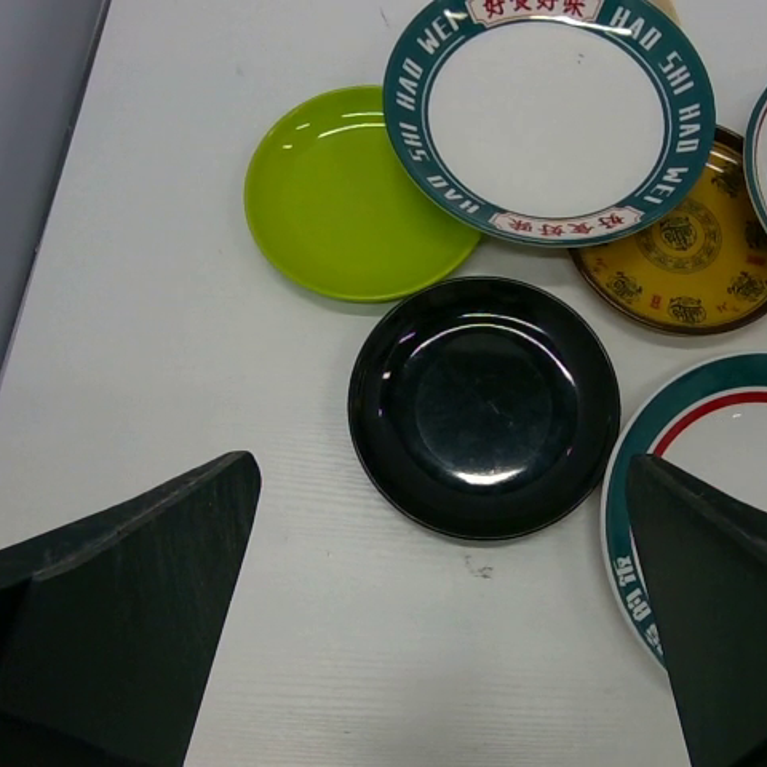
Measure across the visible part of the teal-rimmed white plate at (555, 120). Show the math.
Physical span ≈ 19.4 cm
Opposite edges: (387, 123), (715, 123)
Span in pixels = 715 - 387 = 328 px
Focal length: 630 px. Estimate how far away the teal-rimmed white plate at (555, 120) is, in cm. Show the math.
Depth = focal length * physical span / span in pixels = 630 * 19.4 / 328 = 37.3 cm
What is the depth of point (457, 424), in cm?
35.1
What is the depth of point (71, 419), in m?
0.357
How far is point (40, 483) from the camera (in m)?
0.347
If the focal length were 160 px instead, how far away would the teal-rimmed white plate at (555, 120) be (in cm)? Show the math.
Depth = focal length * physical span / span in pixels = 160 * 19.4 / 328 = 9.5 cm
